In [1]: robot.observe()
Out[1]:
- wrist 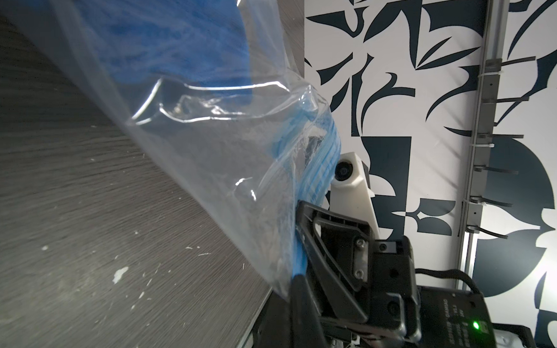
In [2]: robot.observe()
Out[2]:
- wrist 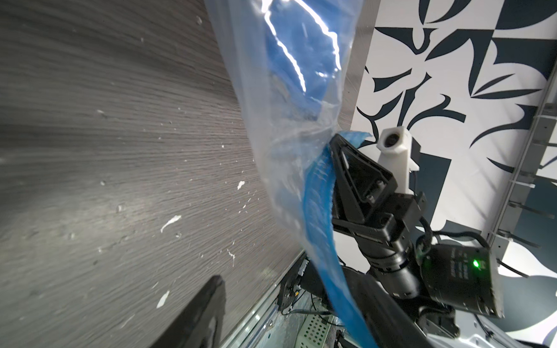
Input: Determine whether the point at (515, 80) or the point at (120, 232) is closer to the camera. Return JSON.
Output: {"result": "point at (120, 232)"}
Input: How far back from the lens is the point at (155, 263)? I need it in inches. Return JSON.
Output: {"result_in": 6.0}
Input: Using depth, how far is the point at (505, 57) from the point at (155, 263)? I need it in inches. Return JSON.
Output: {"result_in": 32.6}
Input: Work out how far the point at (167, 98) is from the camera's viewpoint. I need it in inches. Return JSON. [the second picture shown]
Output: {"result_in": 5.1}
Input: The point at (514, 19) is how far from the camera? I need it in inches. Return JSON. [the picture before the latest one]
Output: {"result_in": 17.6}
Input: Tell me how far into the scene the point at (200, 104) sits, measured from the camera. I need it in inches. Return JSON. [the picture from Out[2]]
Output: {"result_in": 5.9}
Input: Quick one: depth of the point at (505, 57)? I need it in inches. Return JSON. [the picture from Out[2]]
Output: {"result_in": 20.1}
